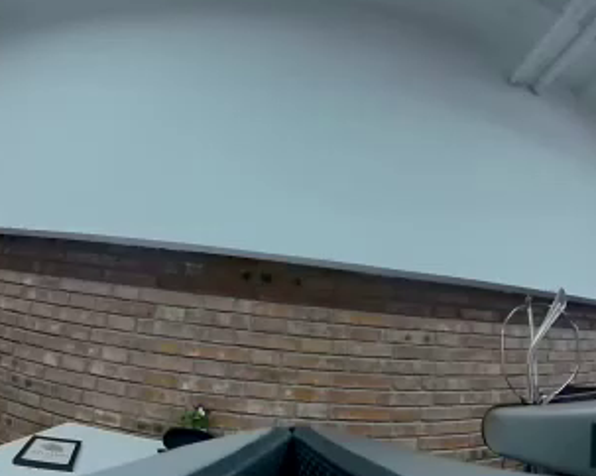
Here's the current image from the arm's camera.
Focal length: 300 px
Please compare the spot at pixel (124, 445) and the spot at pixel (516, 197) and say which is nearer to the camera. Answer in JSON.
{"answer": "spot at pixel (124, 445)"}
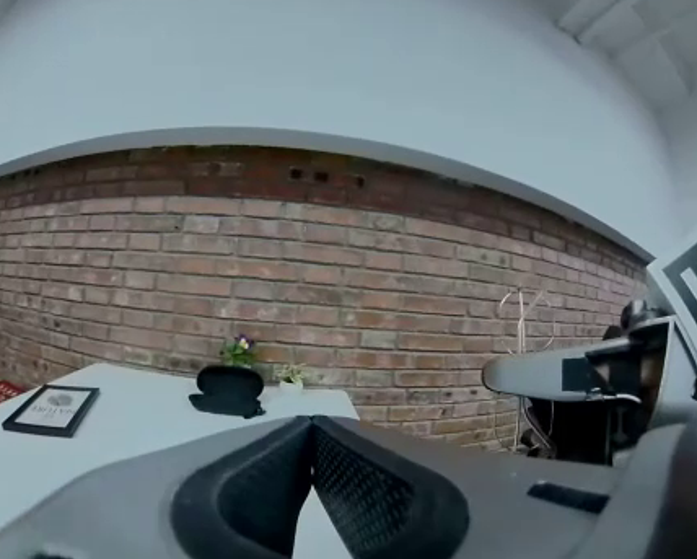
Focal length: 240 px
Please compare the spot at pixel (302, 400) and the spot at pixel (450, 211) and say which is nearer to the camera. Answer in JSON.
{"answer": "spot at pixel (302, 400)"}
